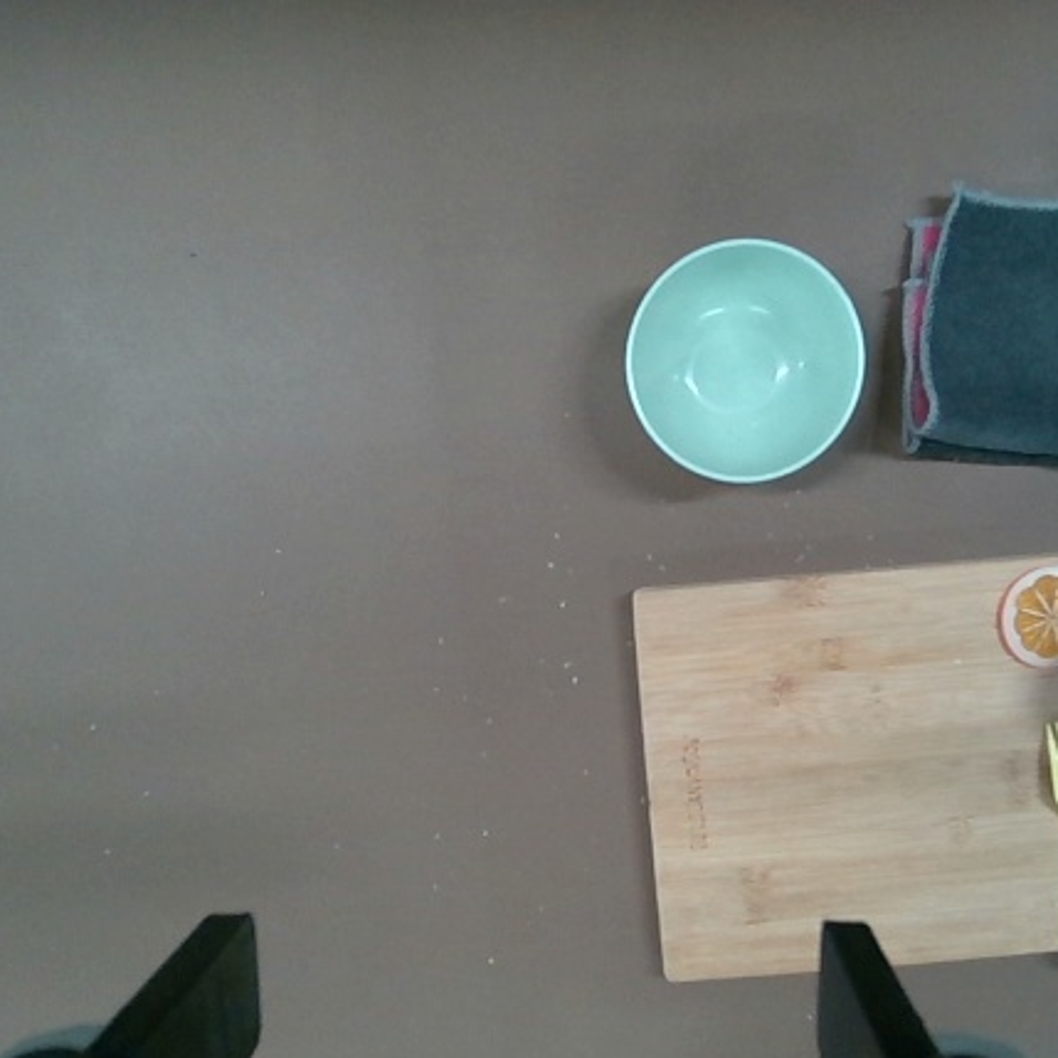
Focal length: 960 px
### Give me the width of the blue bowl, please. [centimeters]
11.9 centimetres.

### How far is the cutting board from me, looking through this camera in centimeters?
54.3 centimetres.

